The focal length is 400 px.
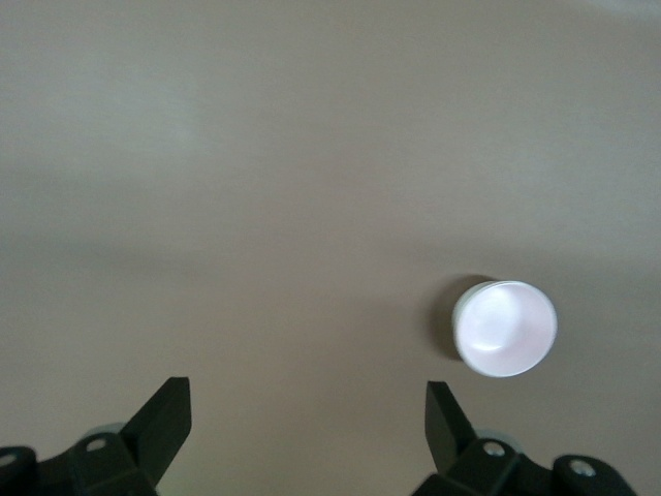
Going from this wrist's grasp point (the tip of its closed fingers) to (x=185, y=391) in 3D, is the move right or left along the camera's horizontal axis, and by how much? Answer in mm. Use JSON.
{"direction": "left", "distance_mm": 44}

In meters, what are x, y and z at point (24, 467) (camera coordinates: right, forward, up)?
(-0.075, 0.097, -0.052)

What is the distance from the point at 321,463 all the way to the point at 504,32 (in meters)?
0.602

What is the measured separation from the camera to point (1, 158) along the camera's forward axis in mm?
474

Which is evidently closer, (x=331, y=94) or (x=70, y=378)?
(x=331, y=94)

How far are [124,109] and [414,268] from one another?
0.400 metres

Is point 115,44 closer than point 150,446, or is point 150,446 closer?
point 150,446

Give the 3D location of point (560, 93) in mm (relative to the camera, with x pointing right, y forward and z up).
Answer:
(272, 477, 191)

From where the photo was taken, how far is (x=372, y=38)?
0.461 metres

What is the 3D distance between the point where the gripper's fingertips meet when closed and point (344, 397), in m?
0.401

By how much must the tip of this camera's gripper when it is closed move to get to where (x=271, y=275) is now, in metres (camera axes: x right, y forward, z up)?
(-0.069, 0.345, 0.033)

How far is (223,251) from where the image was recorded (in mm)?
502

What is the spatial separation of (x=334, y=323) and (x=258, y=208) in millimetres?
177

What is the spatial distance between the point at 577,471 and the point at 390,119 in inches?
17.23

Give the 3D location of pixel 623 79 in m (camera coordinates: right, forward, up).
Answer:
(0.347, 0.475, 0.208)

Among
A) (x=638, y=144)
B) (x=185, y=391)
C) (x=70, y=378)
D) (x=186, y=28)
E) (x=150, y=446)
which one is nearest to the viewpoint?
(x=150, y=446)

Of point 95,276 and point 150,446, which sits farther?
point 95,276

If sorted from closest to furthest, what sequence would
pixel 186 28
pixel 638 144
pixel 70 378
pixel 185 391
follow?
1. pixel 185 391
2. pixel 186 28
3. pixel 638 144
4. pixel 70 378

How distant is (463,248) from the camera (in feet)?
1.668

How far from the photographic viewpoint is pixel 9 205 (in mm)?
484

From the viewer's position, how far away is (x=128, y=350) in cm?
52.2

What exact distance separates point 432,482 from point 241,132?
0.454 m

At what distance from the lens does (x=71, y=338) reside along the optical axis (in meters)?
0.517

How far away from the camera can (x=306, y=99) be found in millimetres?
472

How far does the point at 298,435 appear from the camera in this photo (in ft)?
1.807

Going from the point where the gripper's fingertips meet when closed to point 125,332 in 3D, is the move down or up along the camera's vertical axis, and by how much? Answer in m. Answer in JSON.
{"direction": "down", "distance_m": 0.041}

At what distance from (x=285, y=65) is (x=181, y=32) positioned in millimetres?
124
